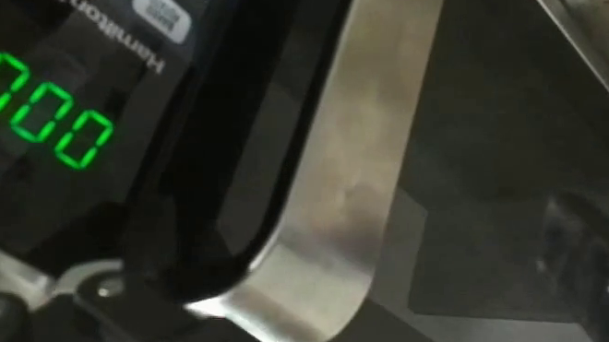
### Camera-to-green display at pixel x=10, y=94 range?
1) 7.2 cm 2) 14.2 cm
2)

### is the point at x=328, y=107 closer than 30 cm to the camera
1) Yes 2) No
1)

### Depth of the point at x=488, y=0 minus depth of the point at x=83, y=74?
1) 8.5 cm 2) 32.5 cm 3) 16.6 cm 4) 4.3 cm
3)

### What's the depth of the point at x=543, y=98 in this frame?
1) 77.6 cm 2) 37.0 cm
2)

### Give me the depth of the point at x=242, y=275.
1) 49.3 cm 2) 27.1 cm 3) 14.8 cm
3)

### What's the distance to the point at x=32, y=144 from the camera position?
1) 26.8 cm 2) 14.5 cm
2)

